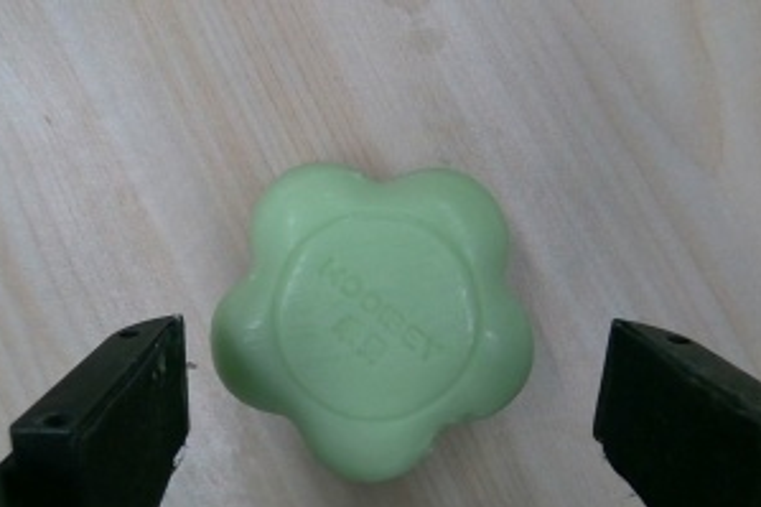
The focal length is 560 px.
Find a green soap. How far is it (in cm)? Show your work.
Position in the image: (372, 337)
Edge pixels: (215, 315), (530, 333)
Size in pixels = sqrt((530 - 215)**2 + (333 - 315)**2) = 316 px
Actual size ~ 6.1 cm
Depth = focal length * actual size / size in pixels = 560 * 6.1 / 316 = 10.8 cm
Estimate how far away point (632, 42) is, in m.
0.136
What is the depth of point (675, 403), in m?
0.077
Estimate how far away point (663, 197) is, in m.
0.138
